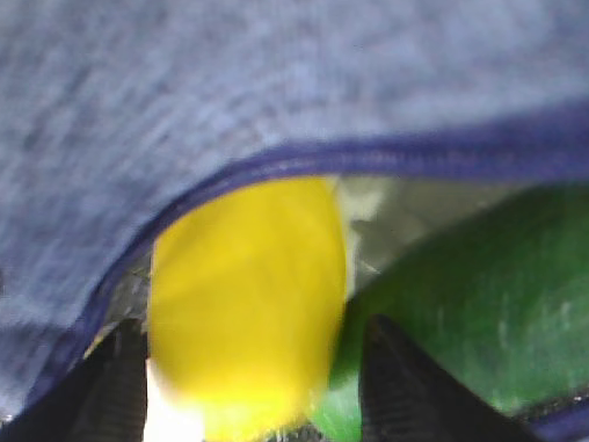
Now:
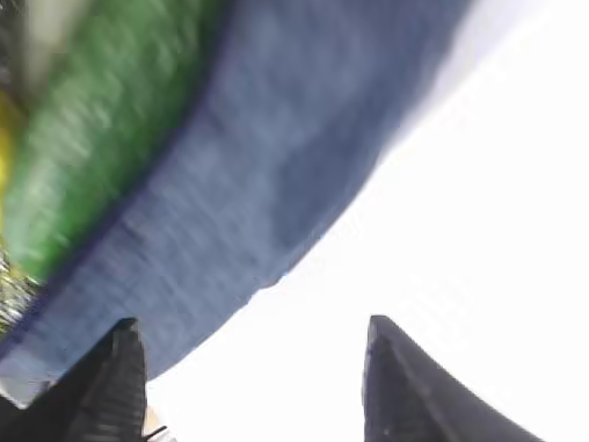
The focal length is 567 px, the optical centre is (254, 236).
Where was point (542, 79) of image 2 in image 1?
out of view
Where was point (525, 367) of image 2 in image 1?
out of view
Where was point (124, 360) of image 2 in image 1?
on the gripper
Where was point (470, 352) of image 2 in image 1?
out of view
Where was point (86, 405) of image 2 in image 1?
on the gripper
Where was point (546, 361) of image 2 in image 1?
out of view
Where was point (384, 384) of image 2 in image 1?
on the gripper
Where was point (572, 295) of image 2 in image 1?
out of view
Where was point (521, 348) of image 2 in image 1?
out of view
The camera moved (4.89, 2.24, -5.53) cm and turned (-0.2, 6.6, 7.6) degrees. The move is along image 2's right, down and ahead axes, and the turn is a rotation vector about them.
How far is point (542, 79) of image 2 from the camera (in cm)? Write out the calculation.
Same point in image 1: out of view, so can't triangulate
Estimated depth: about 21.4 cm
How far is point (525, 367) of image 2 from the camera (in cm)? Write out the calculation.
Same point in image 1: out of view, so can't triangulate
Estimated depth: about 21.7 cm
